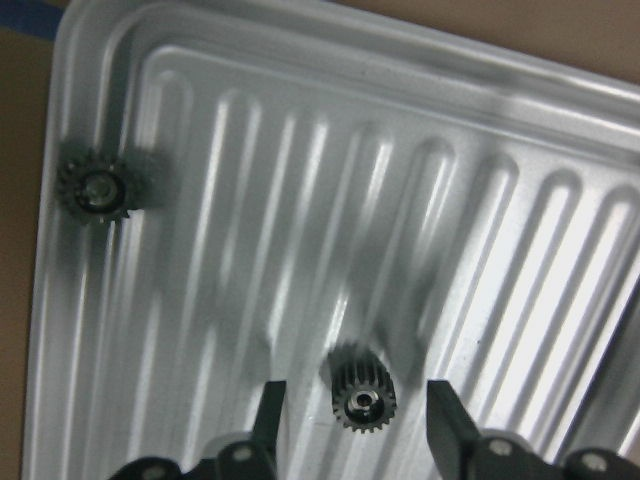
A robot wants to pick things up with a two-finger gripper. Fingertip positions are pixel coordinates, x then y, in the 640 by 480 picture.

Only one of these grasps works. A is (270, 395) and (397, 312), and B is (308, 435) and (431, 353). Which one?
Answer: B

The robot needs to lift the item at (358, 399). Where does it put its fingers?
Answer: [[302, 394], [427, 384]]

